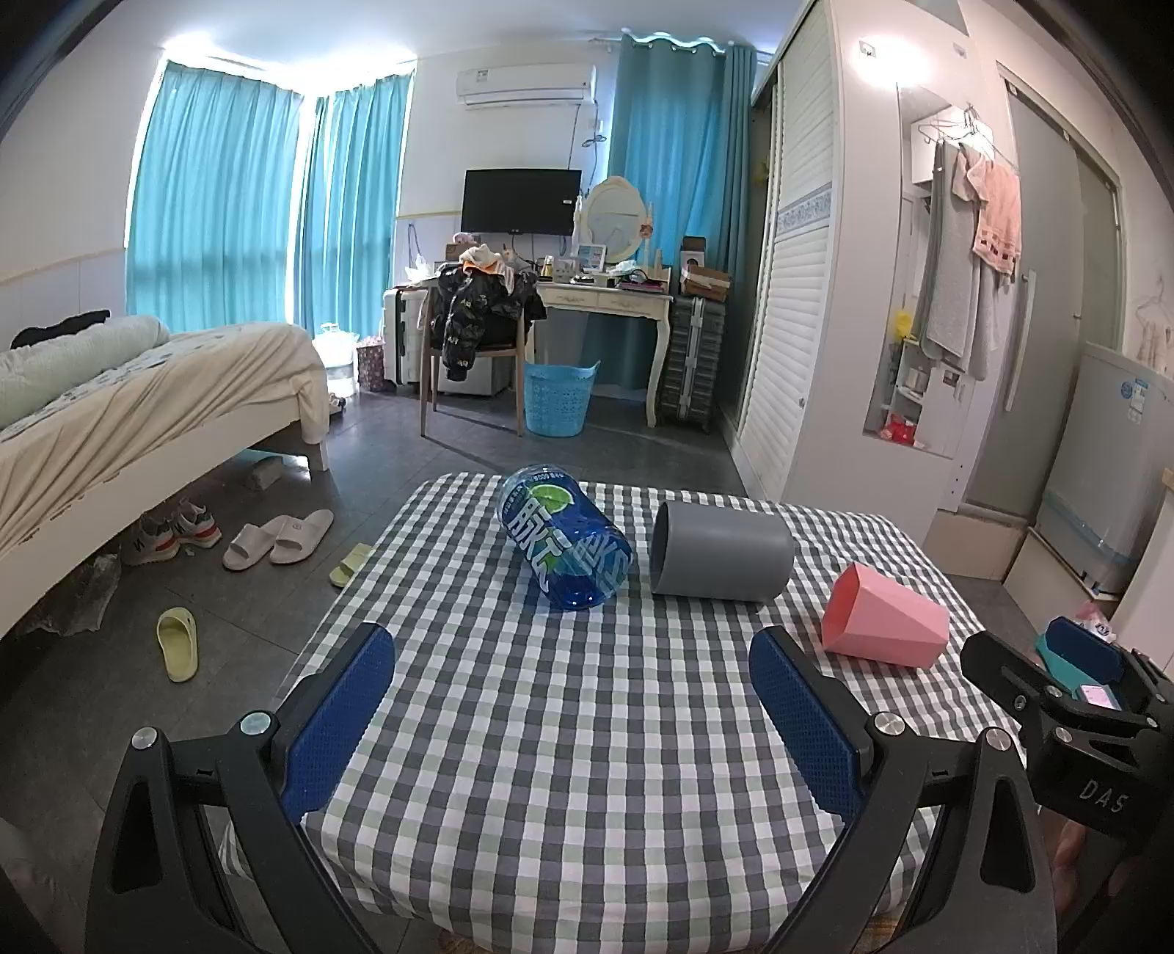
From the white wardrobe located at column 800, row 294, how far is the pink faceted cup located at column 881, row 613 (metres)? Approx. 1.364 m
Please work out how wide the grey cup located at column 723, row 551 is. Give it in metres. Approx. 0.071 m
Depth of the checked table located at column 588, row 734 from the viewer (metres)? Approx. 0.224 m
